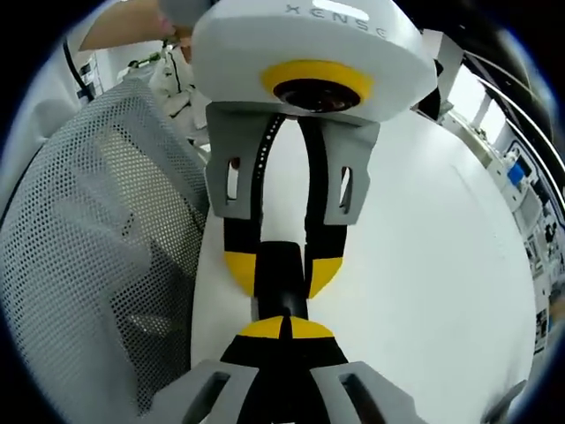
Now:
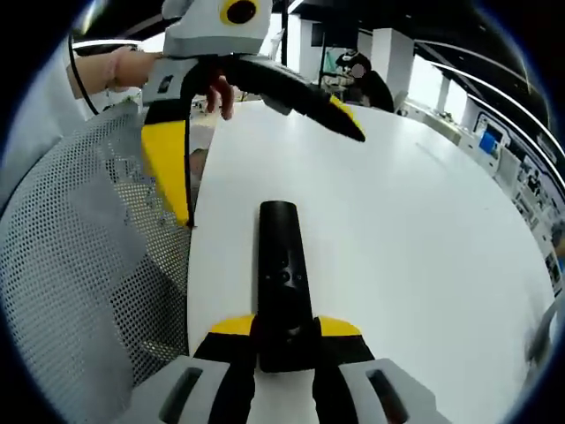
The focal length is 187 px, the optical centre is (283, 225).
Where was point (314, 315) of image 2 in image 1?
hidden
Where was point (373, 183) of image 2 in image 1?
[404, 216]
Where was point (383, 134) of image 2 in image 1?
[422, 148]
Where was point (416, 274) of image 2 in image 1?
[414, 332]
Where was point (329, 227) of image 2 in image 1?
[347, 269]
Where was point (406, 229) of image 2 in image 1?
[421, 280]
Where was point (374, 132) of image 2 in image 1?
[413, 144]
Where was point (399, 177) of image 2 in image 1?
[430, 212]
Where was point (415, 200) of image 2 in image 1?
[438, 245]
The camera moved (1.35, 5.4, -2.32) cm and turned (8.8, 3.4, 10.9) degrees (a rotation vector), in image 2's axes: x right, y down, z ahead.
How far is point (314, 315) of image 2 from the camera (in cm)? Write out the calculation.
Match in image 1: hidden, so can't triangulate
Depth by eye ≈ 12.7 cm
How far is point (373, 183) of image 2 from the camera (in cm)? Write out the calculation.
Match in image 1: (404, 216)
Lens distortion: too large to triangulate
Depth by eye ≈ 24.7 cm
